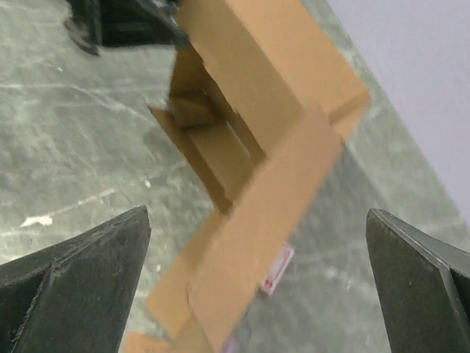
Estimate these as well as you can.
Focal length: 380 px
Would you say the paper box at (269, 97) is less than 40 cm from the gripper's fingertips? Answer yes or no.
Yes.
